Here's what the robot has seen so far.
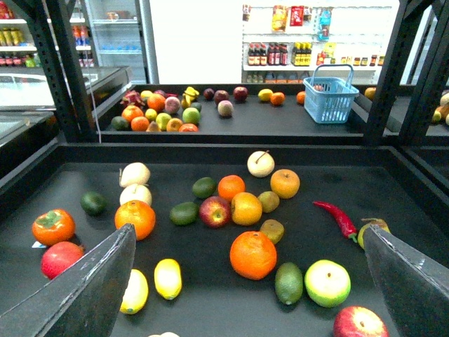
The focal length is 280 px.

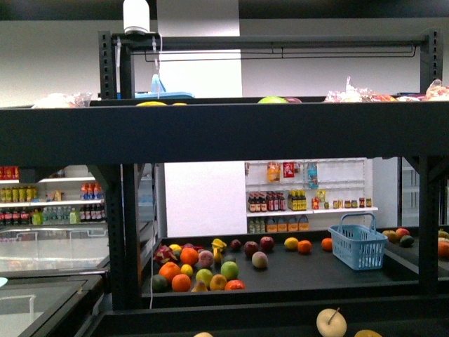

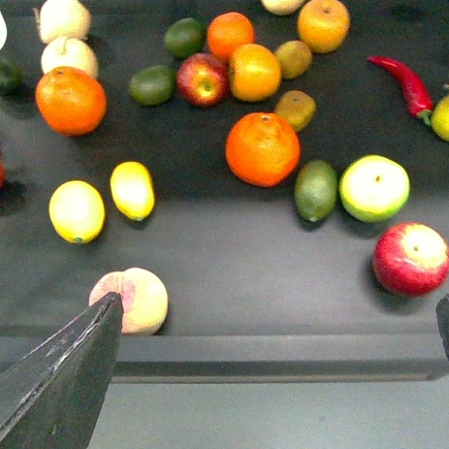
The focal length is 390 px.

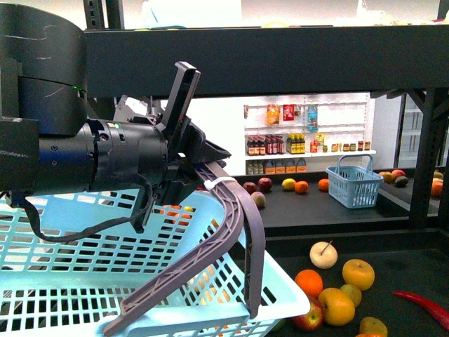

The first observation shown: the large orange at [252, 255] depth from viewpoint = 56.5 cm.
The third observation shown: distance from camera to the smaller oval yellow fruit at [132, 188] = 50.1 cm.
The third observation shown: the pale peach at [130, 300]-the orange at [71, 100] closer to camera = The pale peach.
